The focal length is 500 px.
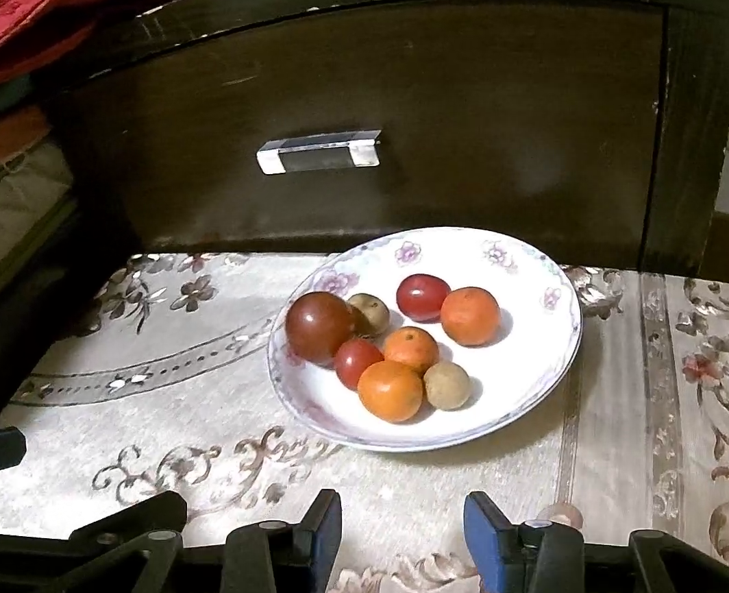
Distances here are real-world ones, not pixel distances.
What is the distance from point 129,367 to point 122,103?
218 mm

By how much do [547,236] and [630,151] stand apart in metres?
0.089

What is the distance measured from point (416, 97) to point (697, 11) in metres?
0.183

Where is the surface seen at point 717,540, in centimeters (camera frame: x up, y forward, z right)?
(-10.6, 17.0, 16.1)

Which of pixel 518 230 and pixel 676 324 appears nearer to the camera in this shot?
pixel 676 324

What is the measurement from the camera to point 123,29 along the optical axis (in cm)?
32.0

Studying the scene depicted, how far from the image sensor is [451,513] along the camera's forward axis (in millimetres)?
222

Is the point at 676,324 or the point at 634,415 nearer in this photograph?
the point at 634,415

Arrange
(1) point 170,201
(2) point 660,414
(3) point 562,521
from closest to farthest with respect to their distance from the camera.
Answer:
(3) point 562,521
(2) point 660,414
(1) point 170,201

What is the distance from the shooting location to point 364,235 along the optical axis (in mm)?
395

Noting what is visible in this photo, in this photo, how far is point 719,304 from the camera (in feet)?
0.919

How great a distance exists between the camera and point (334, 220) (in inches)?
15.52

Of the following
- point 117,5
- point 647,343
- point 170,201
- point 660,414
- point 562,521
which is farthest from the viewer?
point 170,201

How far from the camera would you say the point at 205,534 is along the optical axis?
0.784ft

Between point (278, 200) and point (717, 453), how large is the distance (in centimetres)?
34.9

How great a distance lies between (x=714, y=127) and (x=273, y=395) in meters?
0.324

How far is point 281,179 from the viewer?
1.256 ft

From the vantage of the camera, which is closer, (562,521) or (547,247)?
(562,521)

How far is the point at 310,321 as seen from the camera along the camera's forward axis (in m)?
0.282

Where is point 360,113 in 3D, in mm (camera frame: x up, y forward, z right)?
(125, 329, -4)

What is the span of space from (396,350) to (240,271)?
0.191 meters

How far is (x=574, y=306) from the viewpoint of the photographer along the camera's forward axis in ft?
0.861

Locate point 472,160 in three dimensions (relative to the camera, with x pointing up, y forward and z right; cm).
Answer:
(9.3, 32.6, 7.0)
